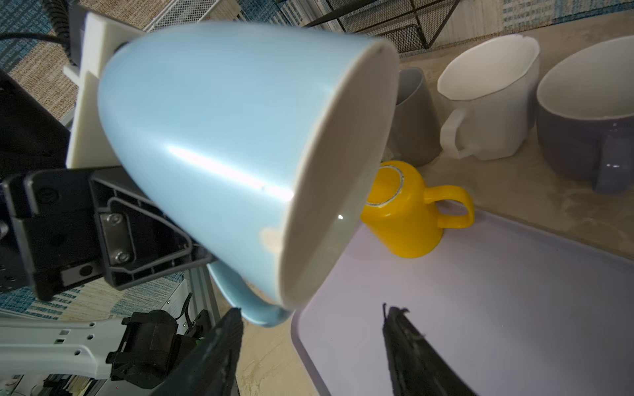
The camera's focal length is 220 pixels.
To help a person at the camera spot the light blue mug at [245, 114], should I tell them it's right or left of the gray mug at [414, 147]? Return JSON.
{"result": "left"}

If the gray mug at [414, 147] is towed to the right on screen, is it being pulled toward the light blue mug at [245, 114]? Return JSON.
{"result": "no"}

Which of the gripper's sides, right or left, faces the yellow mug at [401, 215] from the wrist camera's view? Return JSON.
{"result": "right"}

If the camera's near clipping plane were pushed steadily outward, which of the gray mug at [414, 147] or the light blue mug at [245, 114] would get clipped first? Return JSON.
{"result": "the light blue mug"}

From the camera's view, to sweep the yellow mug at [401, 215] away from the gripper, do you sweep to the right? Return JSON.
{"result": "yes"}

